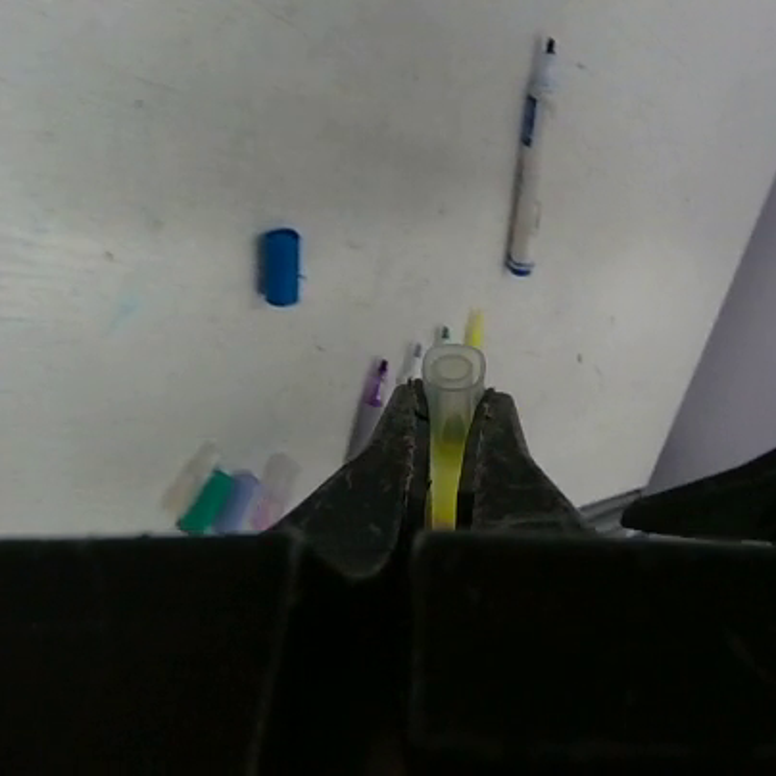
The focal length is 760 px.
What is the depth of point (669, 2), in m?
0.49
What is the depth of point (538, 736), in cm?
3.0
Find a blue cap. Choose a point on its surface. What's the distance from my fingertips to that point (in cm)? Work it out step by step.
Where the fingertips would meet: pixel (461, 407), depth ≈ 14.9 cm
Blue cap: pixel (279, 246), depth ≈ 31.5 cm
Ahead = object depth - fingertip depth = 31.5 - 14.9 = 16.6 cm
Right of the fingertips ≈ -8.2 cm
Down from the fingertips ≈ -4.8 cm
Distance = √(ahead² + right² + down²) = √(16.6² + (-8.2)² + (-4.8)²) = 19.1 cm
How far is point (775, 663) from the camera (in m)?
0.03
